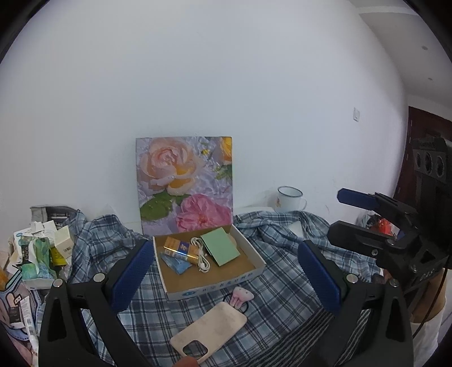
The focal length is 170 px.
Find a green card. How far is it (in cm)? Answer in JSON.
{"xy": [217, 241], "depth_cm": 44.7}
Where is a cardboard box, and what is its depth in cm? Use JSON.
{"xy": [193, 283], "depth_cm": 35.5}
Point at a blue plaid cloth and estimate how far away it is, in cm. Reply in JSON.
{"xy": [284, 301], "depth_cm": 31.6}
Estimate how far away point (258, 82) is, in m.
0.553
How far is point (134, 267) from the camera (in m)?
0.081
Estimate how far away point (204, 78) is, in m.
0.477
